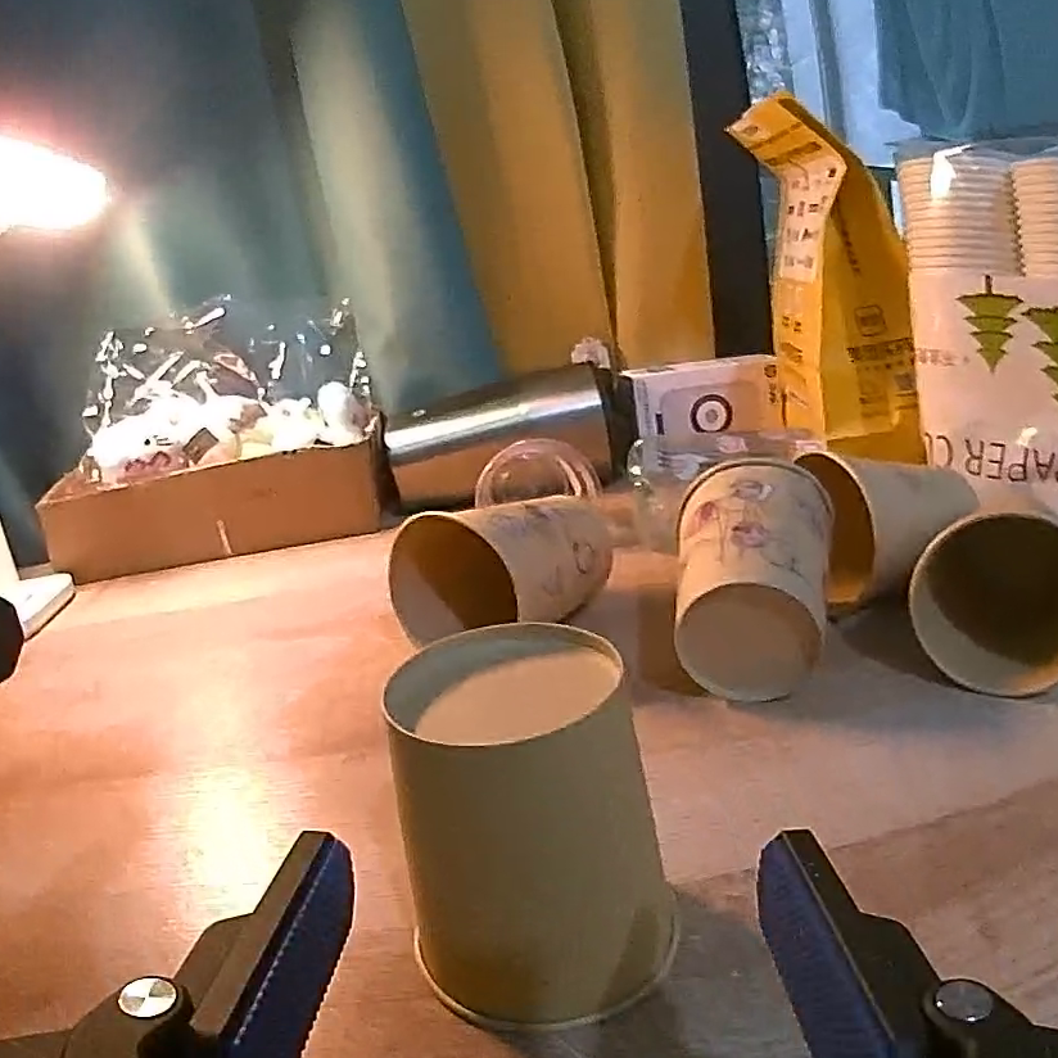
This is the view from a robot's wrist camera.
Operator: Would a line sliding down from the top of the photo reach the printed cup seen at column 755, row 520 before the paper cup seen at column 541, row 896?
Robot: Yes.
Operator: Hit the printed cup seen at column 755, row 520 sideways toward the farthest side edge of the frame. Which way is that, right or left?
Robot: Left.
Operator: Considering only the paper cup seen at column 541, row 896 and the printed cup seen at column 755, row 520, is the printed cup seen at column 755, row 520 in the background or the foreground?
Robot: The background.
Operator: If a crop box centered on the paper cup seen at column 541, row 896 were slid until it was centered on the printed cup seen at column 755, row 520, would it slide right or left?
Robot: Right.
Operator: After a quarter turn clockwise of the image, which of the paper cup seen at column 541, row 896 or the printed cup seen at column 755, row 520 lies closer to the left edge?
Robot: The paper cup.
